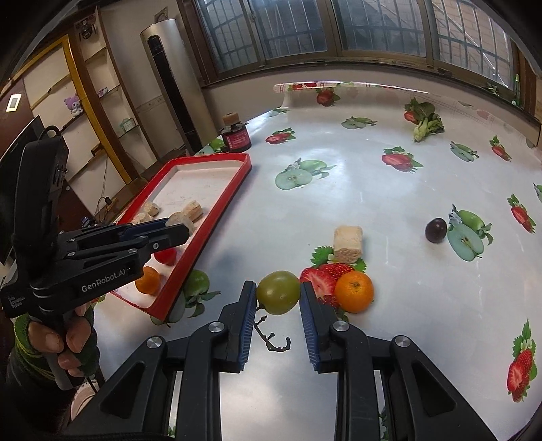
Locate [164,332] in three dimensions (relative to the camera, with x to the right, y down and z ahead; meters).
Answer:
(-0.125, 0.110, 0.190)

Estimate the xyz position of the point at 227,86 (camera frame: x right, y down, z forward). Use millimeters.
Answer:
(-461, -1367, 1556)

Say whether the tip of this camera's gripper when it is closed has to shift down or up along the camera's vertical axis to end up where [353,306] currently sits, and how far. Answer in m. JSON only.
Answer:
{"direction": "down", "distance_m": 0.022}

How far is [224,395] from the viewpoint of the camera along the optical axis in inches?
5.44

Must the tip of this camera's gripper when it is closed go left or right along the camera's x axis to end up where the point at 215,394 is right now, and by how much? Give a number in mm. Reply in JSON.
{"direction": "left", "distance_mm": 19}

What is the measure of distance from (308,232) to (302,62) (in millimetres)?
1483

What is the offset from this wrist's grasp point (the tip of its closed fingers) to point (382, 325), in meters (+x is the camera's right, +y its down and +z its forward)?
(0.091, 0.044, 0.023)

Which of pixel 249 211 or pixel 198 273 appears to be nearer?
pixel 198 273

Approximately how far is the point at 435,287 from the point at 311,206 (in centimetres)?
18.1

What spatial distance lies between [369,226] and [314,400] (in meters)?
0.19

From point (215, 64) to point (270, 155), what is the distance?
202.6 cm

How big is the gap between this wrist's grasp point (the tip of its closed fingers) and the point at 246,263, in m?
0.11

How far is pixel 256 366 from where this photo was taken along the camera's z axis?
0.15 m

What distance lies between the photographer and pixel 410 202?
0.763 feet

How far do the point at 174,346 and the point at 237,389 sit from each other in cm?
12.0

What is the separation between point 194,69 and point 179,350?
2.22m

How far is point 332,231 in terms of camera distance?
9.17 inches

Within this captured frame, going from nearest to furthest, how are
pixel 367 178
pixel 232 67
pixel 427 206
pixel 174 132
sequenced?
pixel 427 206 → pixel 367 178 → pixel 232 67 → pixel 174 132

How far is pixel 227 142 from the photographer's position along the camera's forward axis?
41.7 cm

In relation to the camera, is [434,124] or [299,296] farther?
[434,124]

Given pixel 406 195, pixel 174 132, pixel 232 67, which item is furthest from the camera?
pixel 174 132

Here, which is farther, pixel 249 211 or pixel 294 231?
pixel 249 211

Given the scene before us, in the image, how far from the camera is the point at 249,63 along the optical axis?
137.1 centimetres

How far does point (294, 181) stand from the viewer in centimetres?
31.2

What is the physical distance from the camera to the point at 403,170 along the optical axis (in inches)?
10.92

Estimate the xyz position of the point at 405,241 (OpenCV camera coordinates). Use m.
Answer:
(0.143, 0.008, 0.200)

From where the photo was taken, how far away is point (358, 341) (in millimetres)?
64
